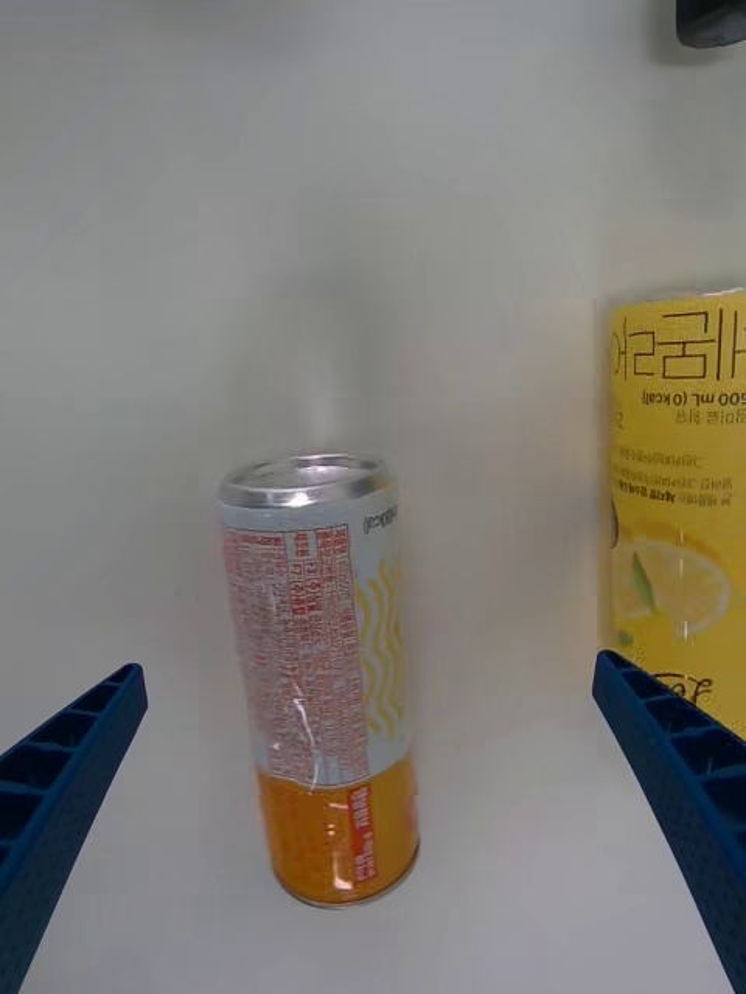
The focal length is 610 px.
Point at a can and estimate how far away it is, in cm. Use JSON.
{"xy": [317, 682], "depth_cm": 16.5}
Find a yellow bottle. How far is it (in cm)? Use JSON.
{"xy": [678, 483], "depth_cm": 18.9}
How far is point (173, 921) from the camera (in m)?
0.231
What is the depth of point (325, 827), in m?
0.178
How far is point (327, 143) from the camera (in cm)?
18.2
